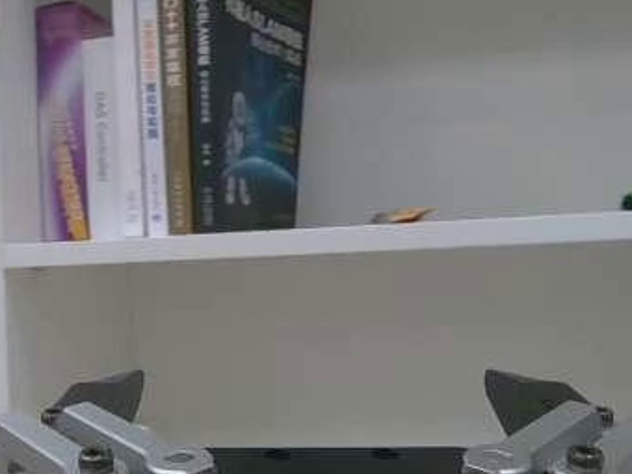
(1) What depth does the camera see the spot at pixel (15, 97) at? Use centimetres.
Solution: 57.6 centimetres from the camera.
(2) Is it the spot at pixel (355, 134) or the spot at pixel (196, 38) that's farther from the camera?
Solution: The farther one is the spot at pixel (355, 134).
(3) How far is the spot at pixel (75, 261) from where the picture was taken? Use centimetres.
Solution: Depth: 54.1 centimetres.
(4) How much distance separates the camera from the spot at pixel (374, 244)? Use centimetres.
Solution: 50.5 centimetres.
(5) I'd like the distance from the camera to the spot at pixel (469, 110). Use centimetres.
Solution: It's 72.5 centimetres away.
(6) How far is the spot at pixel (374, 244) located from the spot at pixel (15, 97)? Use centimetres.
Solution: Around 31.4 centimetres, point to point.
(7) Where along the depth axis is the spot at pixel (140, 179), counting from the camera? Use centimetres.
Solution: Close to 58.5 centimetres.
(8) Q: distance between the spot at pixel (140, 179) and the spot at pixel (355, 134)? Use centimetres.
Solution: I'd say 24.8 centimetres.
